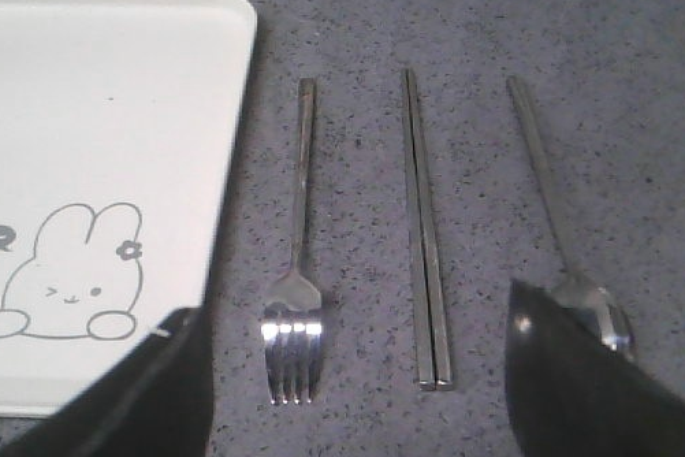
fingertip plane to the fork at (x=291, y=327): 6 inches
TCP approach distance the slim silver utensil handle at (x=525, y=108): 10 inches
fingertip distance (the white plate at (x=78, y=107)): 12 inches
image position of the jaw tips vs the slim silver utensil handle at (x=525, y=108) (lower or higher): lower
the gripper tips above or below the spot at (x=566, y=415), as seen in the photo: above
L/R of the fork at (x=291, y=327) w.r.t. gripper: left
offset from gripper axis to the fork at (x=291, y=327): 1 inch left and 4 inches down
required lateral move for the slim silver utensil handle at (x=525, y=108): right
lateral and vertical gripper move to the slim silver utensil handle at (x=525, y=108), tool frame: 4 inches right; 1 inch down
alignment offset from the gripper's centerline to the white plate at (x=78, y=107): 6 inches left, then 1 inch down
